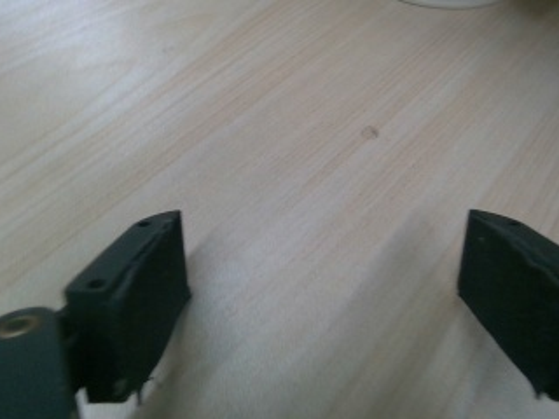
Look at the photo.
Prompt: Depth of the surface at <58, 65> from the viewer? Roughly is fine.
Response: 15 cm.

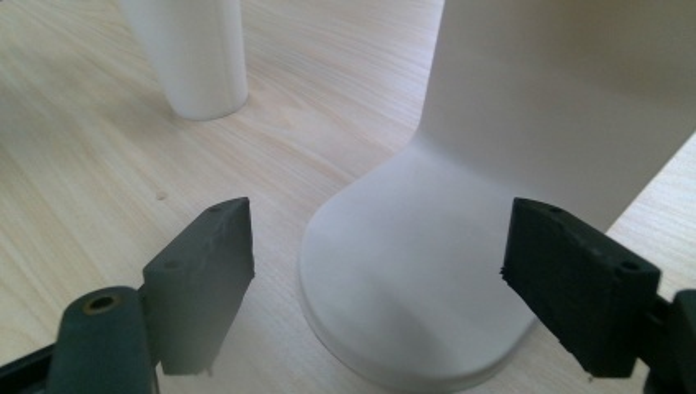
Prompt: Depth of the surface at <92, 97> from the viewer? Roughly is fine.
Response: 26 cm.

